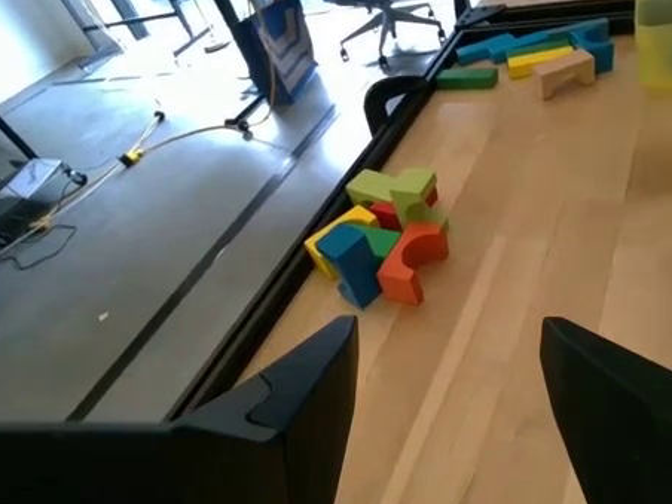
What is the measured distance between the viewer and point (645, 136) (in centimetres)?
41.0

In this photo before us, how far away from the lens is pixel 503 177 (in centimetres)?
43.8

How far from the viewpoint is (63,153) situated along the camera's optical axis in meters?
3.464

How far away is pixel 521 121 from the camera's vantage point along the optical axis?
49.4 cm

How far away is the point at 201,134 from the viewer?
9.903ft

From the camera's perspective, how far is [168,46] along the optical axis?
13.737 feet

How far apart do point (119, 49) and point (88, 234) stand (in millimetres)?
2648

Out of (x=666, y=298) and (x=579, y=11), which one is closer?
(x=666, y=298)

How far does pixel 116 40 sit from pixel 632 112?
475.2 centimetres

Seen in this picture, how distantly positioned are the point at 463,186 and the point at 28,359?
2073 mm

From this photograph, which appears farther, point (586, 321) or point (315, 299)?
point (315, 299)

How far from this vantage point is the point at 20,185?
2975 millimetres

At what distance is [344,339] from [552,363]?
0.043 metres

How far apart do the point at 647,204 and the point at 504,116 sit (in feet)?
0.655

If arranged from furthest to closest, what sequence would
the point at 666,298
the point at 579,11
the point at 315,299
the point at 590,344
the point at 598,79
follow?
the point at 579,11 > the point at 598,79 > the point at 315,299 > the point at 666,298 > the point at 590,344

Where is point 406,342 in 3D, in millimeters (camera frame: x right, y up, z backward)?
(52, -66, -345)

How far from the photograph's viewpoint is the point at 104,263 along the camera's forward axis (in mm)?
2324

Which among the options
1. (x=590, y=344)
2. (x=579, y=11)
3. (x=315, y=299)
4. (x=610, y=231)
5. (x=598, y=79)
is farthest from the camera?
(x=579, y=11)

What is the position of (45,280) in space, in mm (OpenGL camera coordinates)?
(-1332, -132, -2386)

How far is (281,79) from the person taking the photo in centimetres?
286.8

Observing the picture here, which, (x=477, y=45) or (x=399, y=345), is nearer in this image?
(x=399, y=345)

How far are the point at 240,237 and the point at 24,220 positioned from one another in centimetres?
155.3

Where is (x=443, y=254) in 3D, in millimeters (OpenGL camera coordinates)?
(89, -2, -389)
